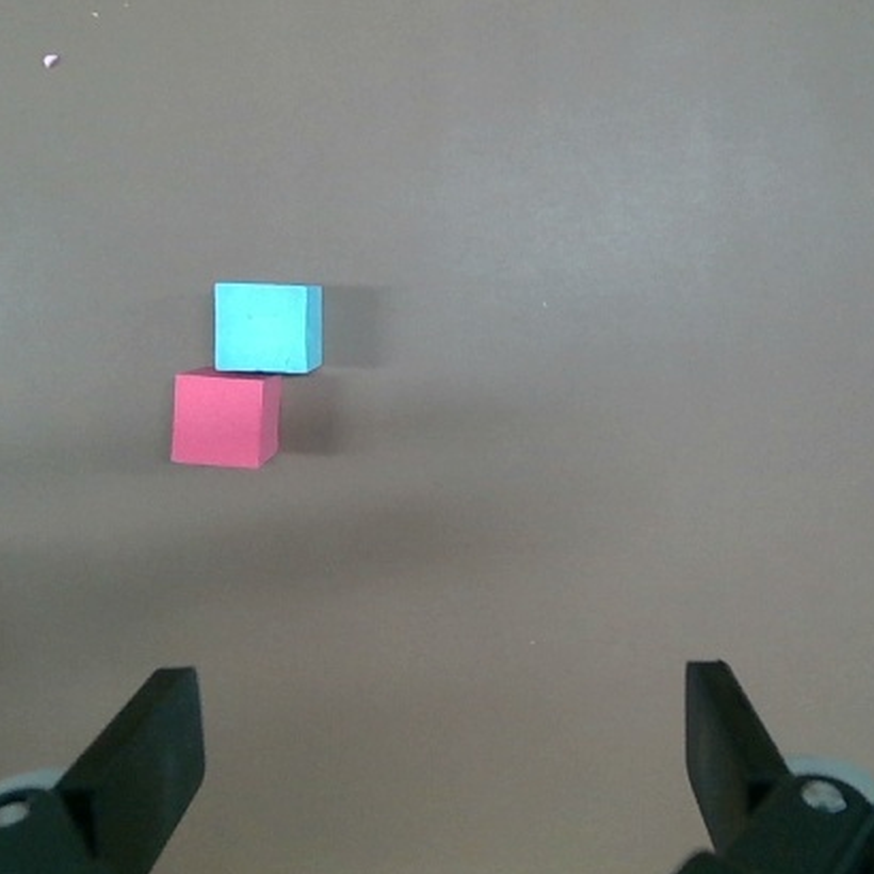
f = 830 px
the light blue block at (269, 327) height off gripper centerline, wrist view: 4.6cm up
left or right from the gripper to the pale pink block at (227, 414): left
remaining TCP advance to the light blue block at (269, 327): 39.2cm
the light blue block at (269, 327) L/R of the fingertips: left
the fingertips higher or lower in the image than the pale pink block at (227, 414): lower
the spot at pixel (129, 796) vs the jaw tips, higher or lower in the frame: lower
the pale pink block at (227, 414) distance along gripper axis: 39.0cm
